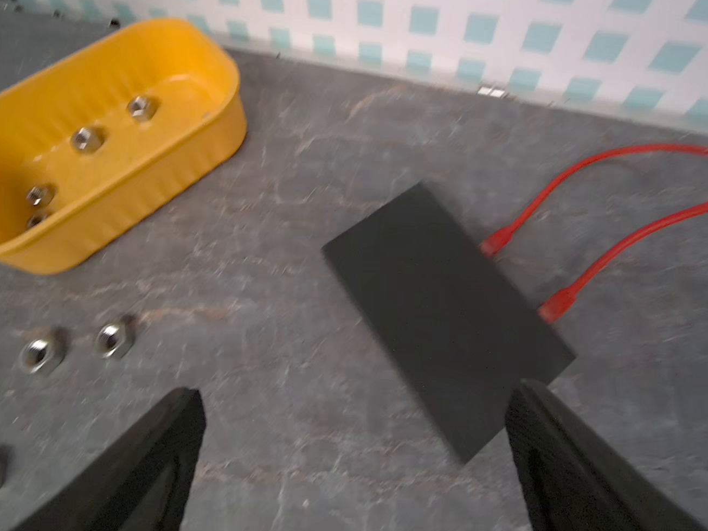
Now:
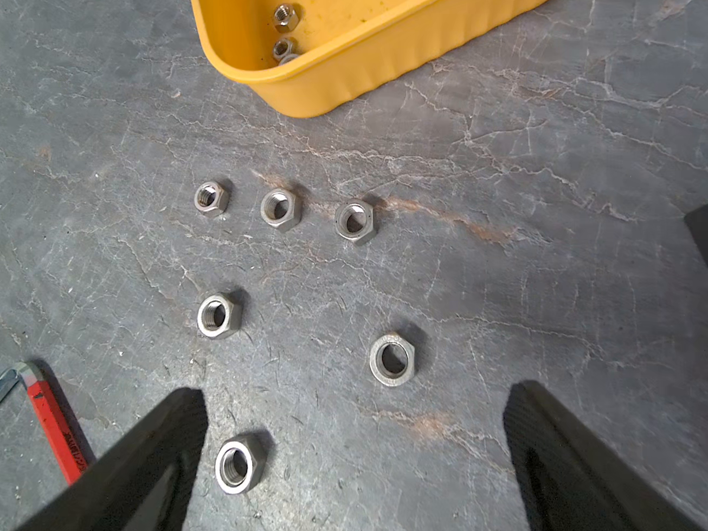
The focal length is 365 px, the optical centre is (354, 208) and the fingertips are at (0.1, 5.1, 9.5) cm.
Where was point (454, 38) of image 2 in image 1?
[172, 188]
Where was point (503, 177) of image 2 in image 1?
[222, 270]
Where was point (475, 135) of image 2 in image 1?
[201, 247]
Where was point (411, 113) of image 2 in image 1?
[154, 244]
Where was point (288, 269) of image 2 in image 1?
[54, 406]
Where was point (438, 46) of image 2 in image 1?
[162, 195]
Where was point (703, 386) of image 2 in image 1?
[349, 357]
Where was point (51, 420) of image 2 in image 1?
out of view
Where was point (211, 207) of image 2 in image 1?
out of view
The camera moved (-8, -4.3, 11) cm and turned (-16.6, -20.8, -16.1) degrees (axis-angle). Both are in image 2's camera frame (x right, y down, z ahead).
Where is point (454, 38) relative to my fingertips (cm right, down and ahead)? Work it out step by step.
Match in image 1: (172, 188)
Lens distortion: small
Corrected for the turn = (172, 188) rotated by (16.6, 20.8, 16.1) degrees = (336, 54)
Parallax in x = 336 - 454 = -118 px
Pixels from centre = 336 - 354 = -18 px
Depth = (focal length * move right - pixels from centre * move ahead) / parallax = (365 * (-8) - (-18) * 11) / (-118) = (-2920 - (-198)) / (-118) = -2722 / (-118) = 23.1 cm
Right of the camera ~ 6.3 cm
Down from the camera ~ -10.1 cm
From the fingertips = (right, down, depth) - fingertips = (6.3, -10.1, 23.1) - (0.1, 5.1, 9.5) = (6.2, -15.2, 13.6) cm
Between the fingers? no
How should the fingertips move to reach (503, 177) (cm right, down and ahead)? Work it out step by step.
Match in image 1: (222, 270)
Lens distortion: small
Corrected for the turn = (222, 270) rotated by (16.6, 20.8, 16.1) degrees = (362, 144)
Parallax in x = 362 - 503 = -141 px
Pixels from centre = 362 - 354 = 8 px
Depth = (focal length * move right - pixels from centre * move ahead) / parallax = (365 * (-8) - 8 * 11) / (-141) = (-2920 - 88) / (-141) = -3008 / (-141) = 21.3 cm
Right of the camera = (x - centre x) * depth / focal length = (503 - 354) * 21.3 / 365 = 8.7 cm
Down from the camera = (y - centre y) * depth / focal length = (177 - 208) * 21.3 / 365 = -1.8 cm
From the fingertips = (right, down, depth) - fingertips = (8.7, -1.8, 21.3) - (0.1, 5.1, 9.5) = (8.6, -6.9, 11.8) cm
Between the fingers? no
